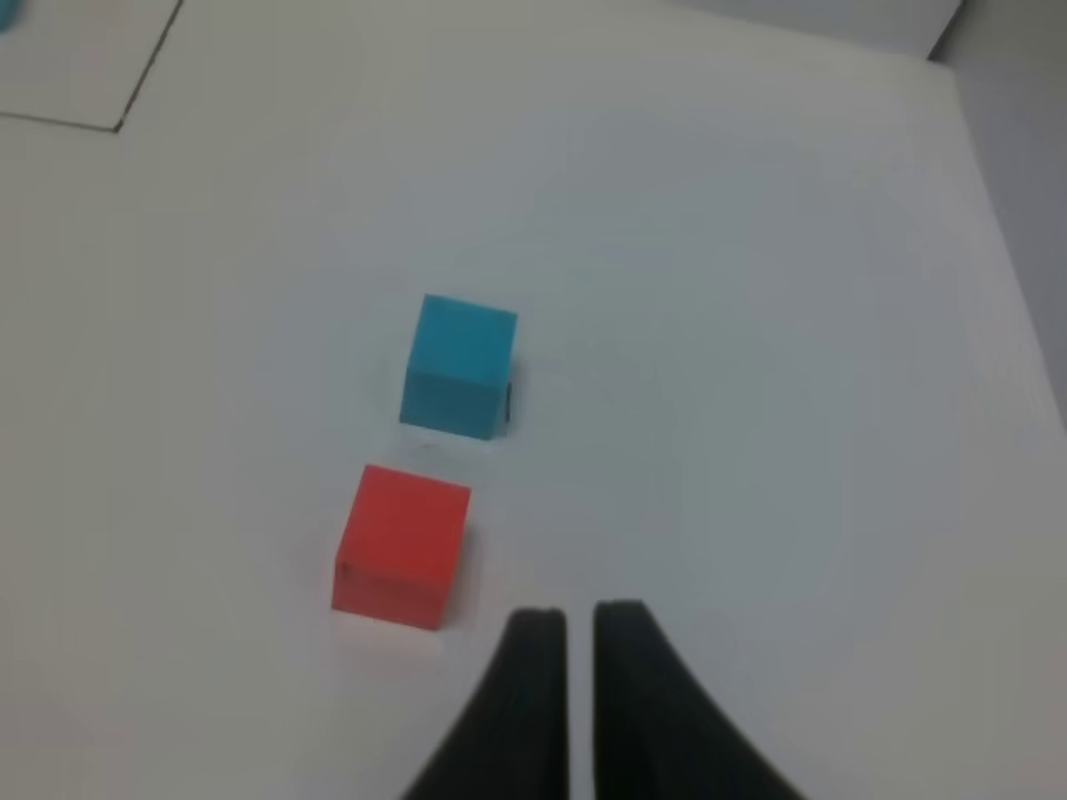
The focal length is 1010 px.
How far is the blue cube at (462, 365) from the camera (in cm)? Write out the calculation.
Physical size ≈ 5.6 cm
Opposite edges: (449, 431), (475, 304)
Size in pixels = √((475 - 449)² + (431 - 304)²) = 130 px
Depth = focal length × physical size / size in pixels = 1010 × 5.6 / 130 = 43.5 cm
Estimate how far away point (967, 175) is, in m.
0.630
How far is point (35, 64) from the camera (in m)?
0.534
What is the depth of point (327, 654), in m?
0.371
